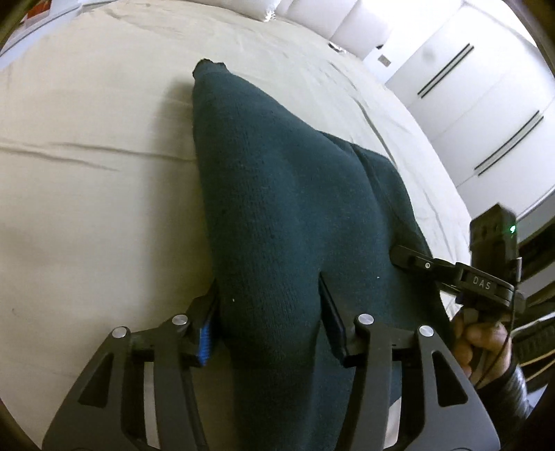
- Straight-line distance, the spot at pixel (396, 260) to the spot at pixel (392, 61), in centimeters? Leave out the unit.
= 285.5
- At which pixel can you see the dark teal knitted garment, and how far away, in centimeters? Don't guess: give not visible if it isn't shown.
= (277, 194), 10.4 cm
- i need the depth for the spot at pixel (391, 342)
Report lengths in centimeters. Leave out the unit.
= 6.3
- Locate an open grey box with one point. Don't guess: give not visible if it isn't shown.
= not visible
